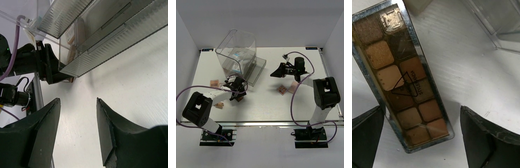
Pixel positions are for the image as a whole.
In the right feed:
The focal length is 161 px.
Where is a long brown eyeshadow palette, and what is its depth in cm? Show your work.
Position in the image: (397, 73)
Endpoints: (368, 8), (427, 147)
Apparent size = sqrt((427 - 368)**2 + (147 - 8)**2) = 151 px
Real size ~ 12.8 cm
Depth = focal length * real size / apparent size = 161 * 12.8 / 151 = 13.6 cm
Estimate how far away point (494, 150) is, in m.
0.07
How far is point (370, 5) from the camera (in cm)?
12.1
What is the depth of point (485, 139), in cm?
8.2
